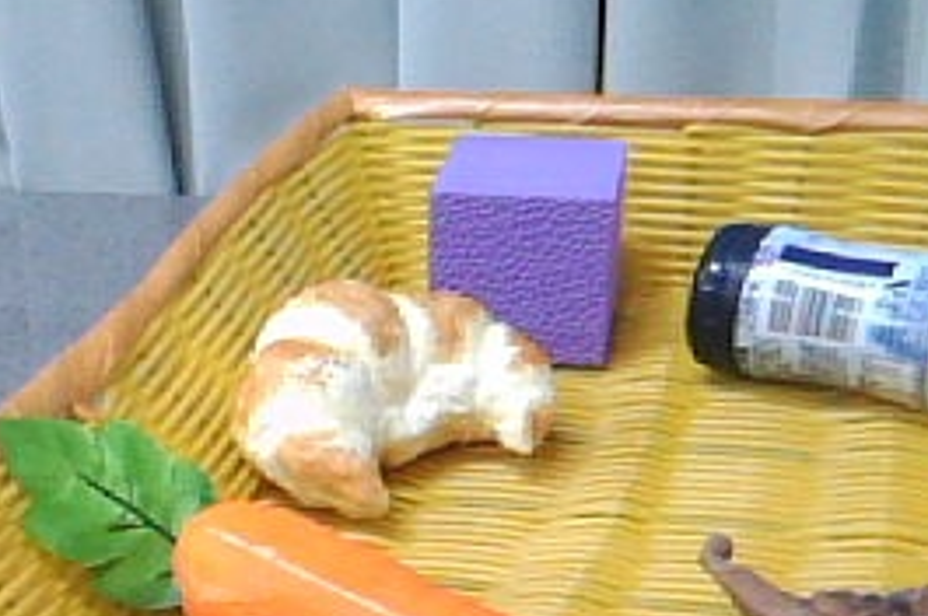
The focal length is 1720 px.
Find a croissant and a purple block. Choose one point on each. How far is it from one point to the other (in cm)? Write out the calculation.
Croissant: pixel (369, 376), depth ~ 51.1 cm
Purple block: pixel (523, 225), depth ~ 55.7 cm
Gap across the image ~ 7.4 cm
Depth gap = 55.7 - 51.1 = 4.6 cm
Distance = sqrt(gap across the image**2 + depth gap**2) = sqrt(7.4**2 + 4.6**2) = 8.7 cm
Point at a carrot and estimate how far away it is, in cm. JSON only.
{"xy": [292, 600], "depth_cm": 40.9}
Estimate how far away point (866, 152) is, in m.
0.601
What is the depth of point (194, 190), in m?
0.820
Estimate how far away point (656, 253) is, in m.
0.629
